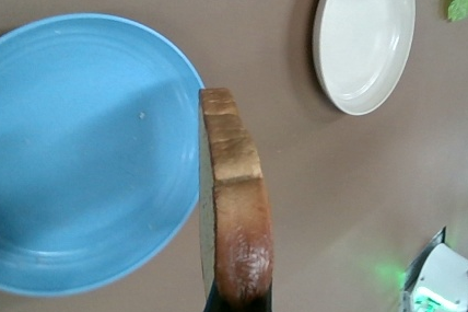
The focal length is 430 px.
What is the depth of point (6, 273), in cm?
27.2
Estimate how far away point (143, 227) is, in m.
0.346
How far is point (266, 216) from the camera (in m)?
0.138
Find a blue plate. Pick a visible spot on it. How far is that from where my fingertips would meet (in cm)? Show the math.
Where the fingertips would meet: at (241, 298), depth: about 16.4 cm
Blue plate: at (59, 147), depth: about 28.9 cm
Forward = object depth - fingertip depth = 28.9 - 16.4 = 12.5 cm
Right of the fingertips: about -13.2 cm
Down from the fingertips: about -5.6 cm
Straight-line distance = sqrt(forward^2 + right^2 + down^2) = sqrt(12.5^2 + (-13.2)^2 + (-5.6)^2) = 19.0 cm
